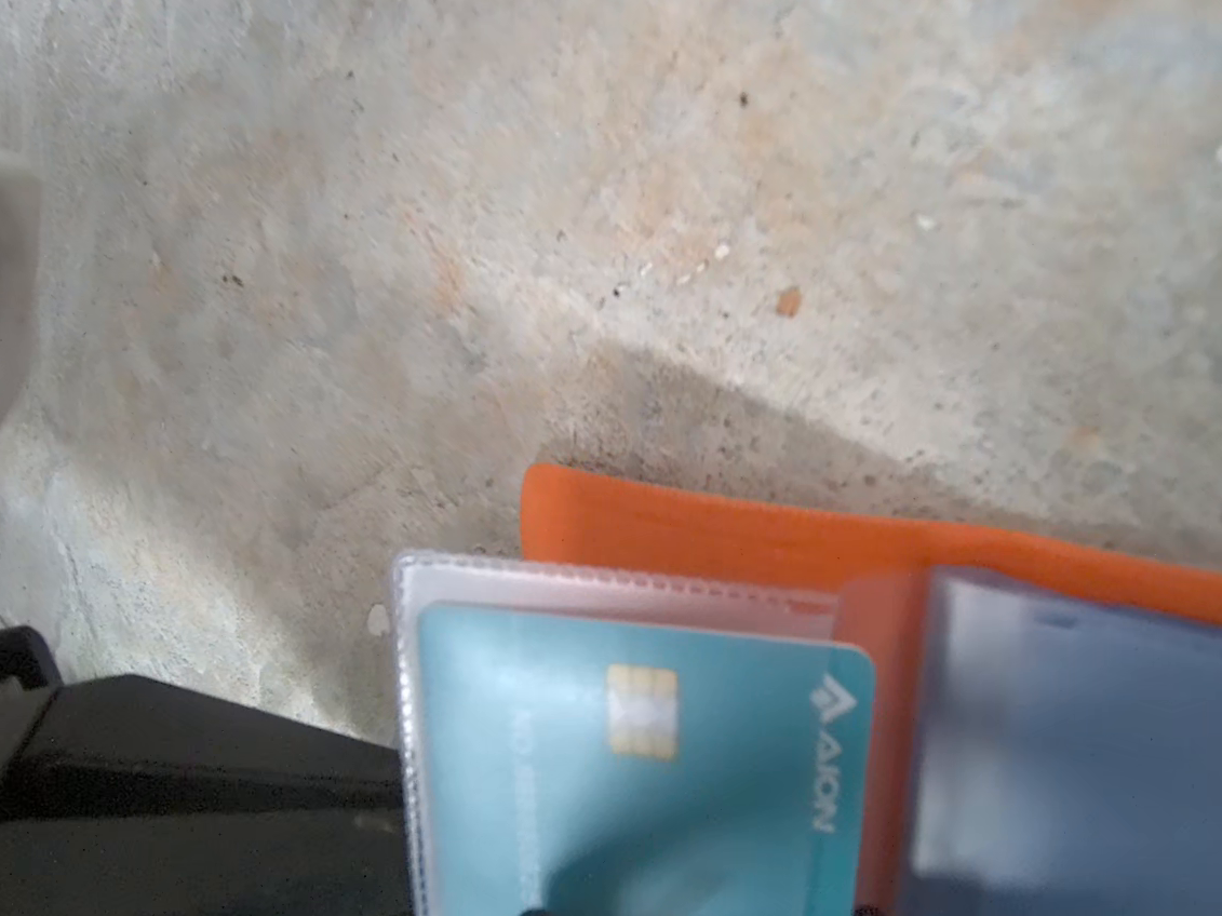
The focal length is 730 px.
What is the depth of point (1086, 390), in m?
0.08
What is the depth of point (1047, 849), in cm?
8.1
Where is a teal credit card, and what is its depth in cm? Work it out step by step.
Pixel: (640, 767)
Edges: (419, 861), (852, 901)
Apparent size = √((852 − 419)² + (901 − 861)²) = 435 px
Actual size ≈ 5.5 cm
Distance from the camera = focal length × actual size / apparent size = 730 × 5.5 / 435 = 9.2 cm
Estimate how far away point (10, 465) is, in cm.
29.2
